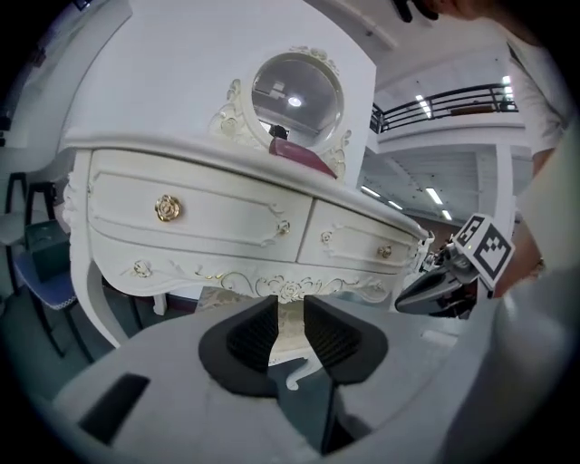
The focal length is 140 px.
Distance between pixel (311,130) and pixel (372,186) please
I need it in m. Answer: 6.004 m.
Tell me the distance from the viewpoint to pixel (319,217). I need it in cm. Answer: 23.4 cm.
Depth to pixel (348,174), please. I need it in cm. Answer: 69.3 cm.
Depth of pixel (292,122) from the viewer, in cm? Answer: 54.2 cm.
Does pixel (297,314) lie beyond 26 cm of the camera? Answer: Yes.
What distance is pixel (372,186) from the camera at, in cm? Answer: 526.7 cm.
